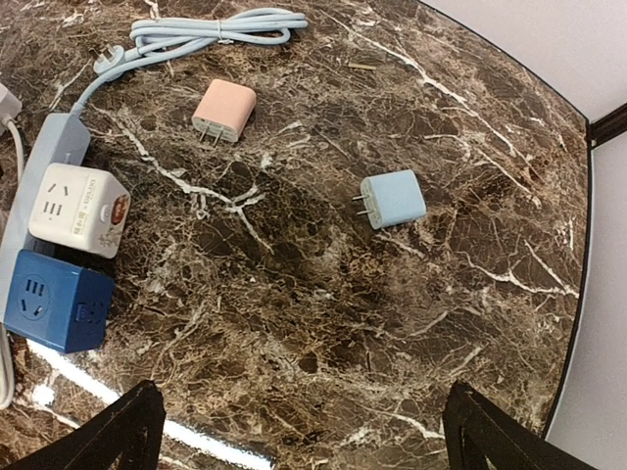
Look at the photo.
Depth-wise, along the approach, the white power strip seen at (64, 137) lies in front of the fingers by 6.3in.
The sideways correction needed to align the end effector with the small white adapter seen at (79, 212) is 5.9in left.
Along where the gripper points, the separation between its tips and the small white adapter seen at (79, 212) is 4.6in.
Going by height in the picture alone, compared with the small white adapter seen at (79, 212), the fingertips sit lower.
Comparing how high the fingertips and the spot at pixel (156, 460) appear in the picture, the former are higher.
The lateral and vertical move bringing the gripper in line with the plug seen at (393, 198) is 2.8in right and 0.1in up.
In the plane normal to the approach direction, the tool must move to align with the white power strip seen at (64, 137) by 7.5in left and 2.6in up.
